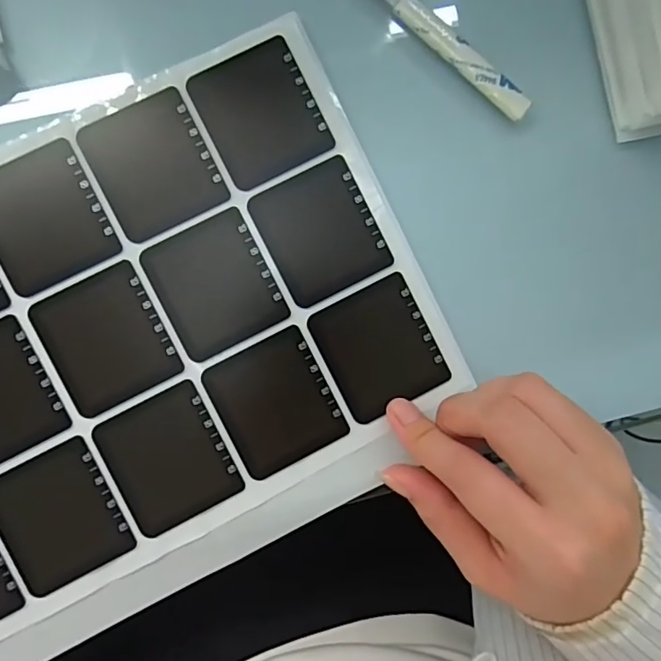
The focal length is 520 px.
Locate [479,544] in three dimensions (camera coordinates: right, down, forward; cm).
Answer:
(6.2, 8.9, 22.6)

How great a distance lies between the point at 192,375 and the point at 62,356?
57mm

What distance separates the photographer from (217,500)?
23.3 cm

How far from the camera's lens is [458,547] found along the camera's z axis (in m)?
0.231

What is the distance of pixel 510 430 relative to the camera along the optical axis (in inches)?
7.91

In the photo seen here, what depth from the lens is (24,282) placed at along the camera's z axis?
0.723ft

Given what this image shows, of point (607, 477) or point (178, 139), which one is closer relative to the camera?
point (607, 477)

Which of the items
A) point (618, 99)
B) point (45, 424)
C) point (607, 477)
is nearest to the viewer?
point (607, 477)

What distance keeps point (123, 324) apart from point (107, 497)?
76 millimetres

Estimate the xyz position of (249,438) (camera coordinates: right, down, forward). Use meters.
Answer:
(-0.037, 0.048, 0.234)

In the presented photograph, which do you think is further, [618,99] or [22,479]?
[618,99]

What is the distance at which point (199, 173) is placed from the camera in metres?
0.229

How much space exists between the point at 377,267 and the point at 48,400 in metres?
0.156

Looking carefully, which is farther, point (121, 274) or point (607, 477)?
point (121, 274)

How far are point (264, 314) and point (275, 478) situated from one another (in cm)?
7.4

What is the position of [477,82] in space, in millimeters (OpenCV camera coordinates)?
(67, -114, 241)

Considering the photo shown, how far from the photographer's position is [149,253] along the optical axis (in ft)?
0.746

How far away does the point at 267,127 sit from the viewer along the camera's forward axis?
0.761 feet

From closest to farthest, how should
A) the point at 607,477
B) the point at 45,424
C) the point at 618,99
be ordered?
the point at 607,477 → the point at 45,424 → the point at 618,99

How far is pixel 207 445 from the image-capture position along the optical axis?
9.15 inches

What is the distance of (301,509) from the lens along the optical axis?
239 millimetres

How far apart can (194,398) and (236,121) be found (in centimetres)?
12.5

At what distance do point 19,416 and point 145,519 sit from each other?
7.1 centimetres
